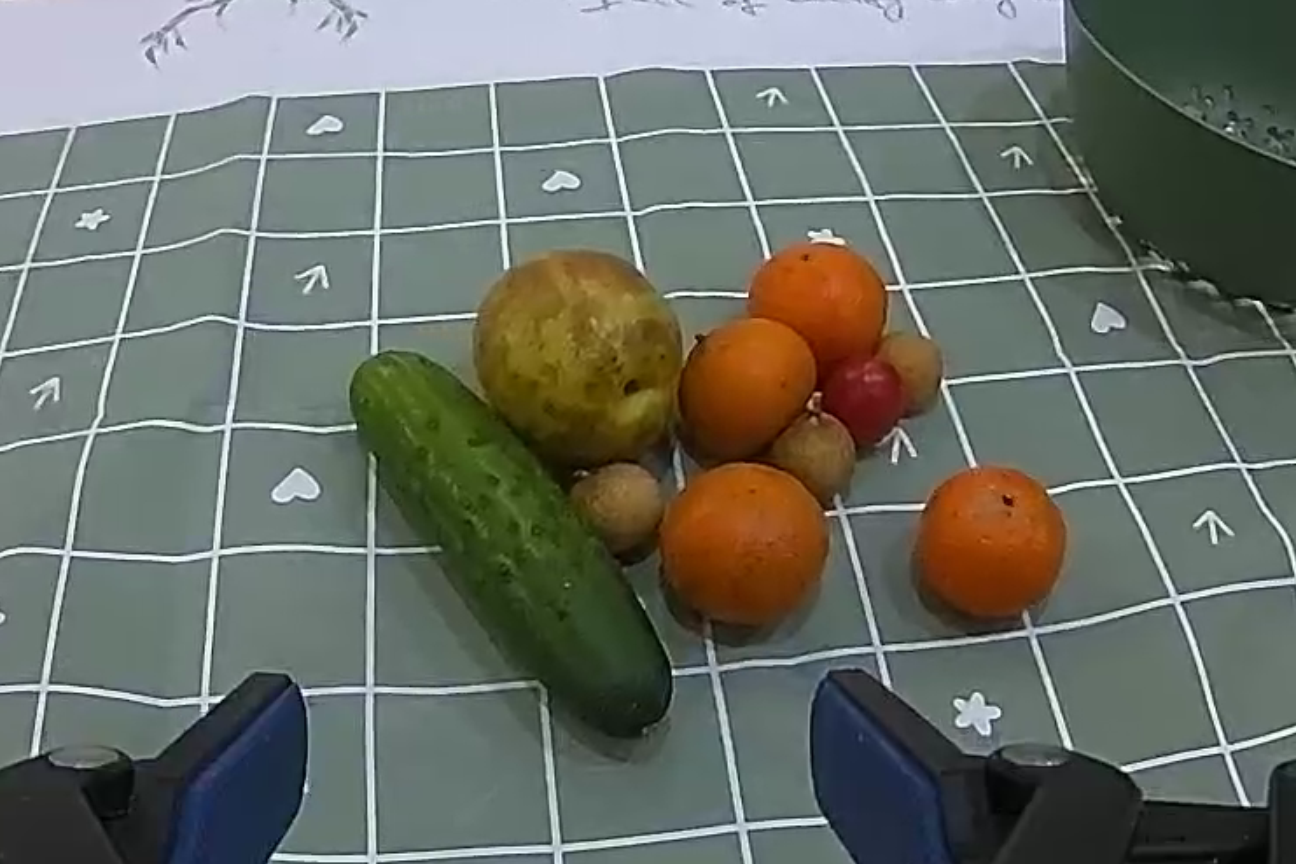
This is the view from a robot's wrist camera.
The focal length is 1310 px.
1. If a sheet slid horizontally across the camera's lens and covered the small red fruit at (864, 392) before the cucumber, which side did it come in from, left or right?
right
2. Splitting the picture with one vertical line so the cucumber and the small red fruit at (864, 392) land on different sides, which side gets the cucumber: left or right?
left
